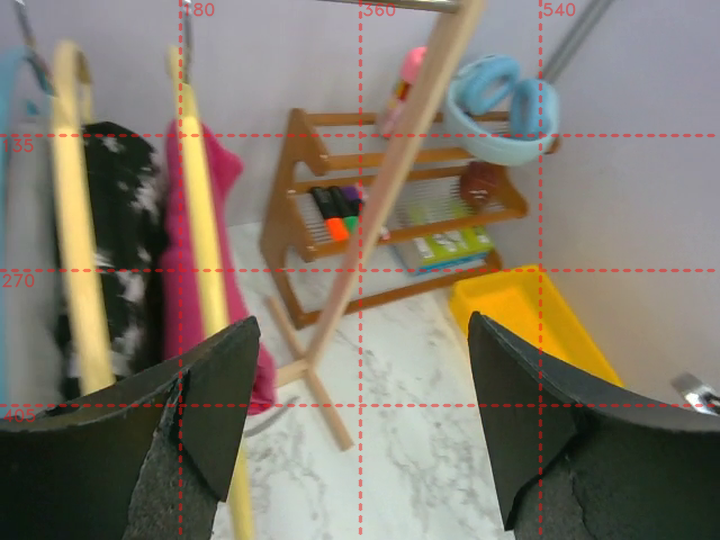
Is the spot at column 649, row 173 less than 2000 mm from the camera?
Yes.
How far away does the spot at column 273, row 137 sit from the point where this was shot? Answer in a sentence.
The camera is 701 mm from the spot at column 273, row 137.
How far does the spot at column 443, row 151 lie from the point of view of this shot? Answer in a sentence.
I'd estimate 667 mm.
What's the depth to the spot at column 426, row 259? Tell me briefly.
856 mm.
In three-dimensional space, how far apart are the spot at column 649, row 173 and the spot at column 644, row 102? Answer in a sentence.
The distance is about 123 mm.
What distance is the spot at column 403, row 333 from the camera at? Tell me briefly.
Roughly 814 mm.
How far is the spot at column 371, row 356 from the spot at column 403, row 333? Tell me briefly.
Around 84 mm, point to point.
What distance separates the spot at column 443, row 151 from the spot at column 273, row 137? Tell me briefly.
Estimated: 269 mm.
